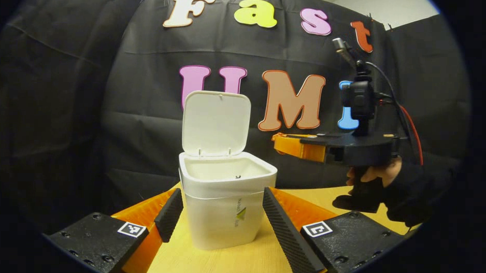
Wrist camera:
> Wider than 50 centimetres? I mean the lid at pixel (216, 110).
No.
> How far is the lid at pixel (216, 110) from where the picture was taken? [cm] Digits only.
43.7
